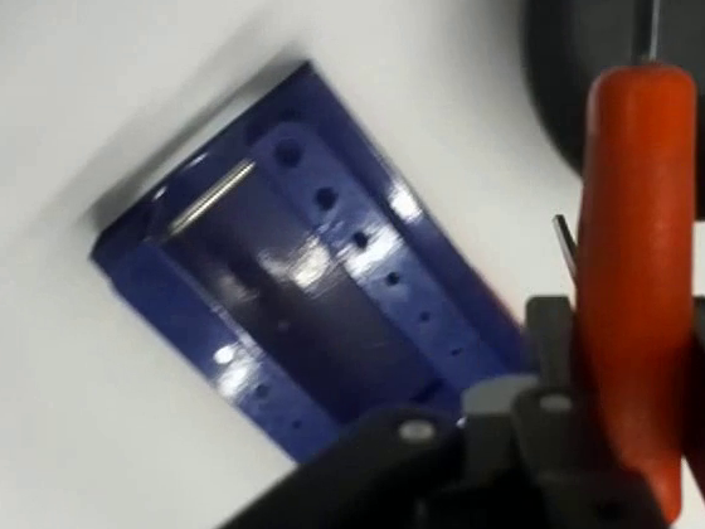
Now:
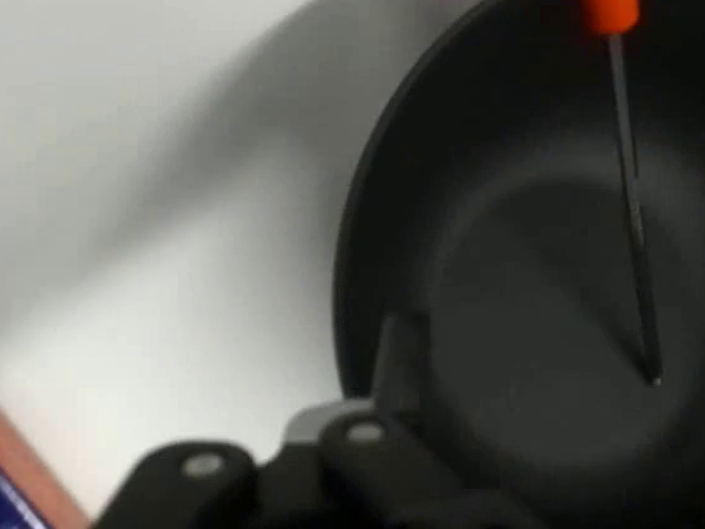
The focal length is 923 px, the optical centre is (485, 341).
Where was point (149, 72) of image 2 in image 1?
out of view
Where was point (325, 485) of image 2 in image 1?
on the gripper
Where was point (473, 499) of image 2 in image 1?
on the gripper
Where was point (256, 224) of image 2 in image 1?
[463, 13]
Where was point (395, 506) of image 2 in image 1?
on the gripper
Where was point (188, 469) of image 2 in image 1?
on the gripper
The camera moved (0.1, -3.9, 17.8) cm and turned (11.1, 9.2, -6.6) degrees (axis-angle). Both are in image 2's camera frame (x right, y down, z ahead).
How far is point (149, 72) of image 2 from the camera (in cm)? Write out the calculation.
Same point in image 1: out of view, so can't triangulate
Depth ≈ 26.9 cm
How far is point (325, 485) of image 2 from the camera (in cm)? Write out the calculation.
Same point in image 1: it moves with the camera, so can't triangulate
Depth ≈ 10.9 cm
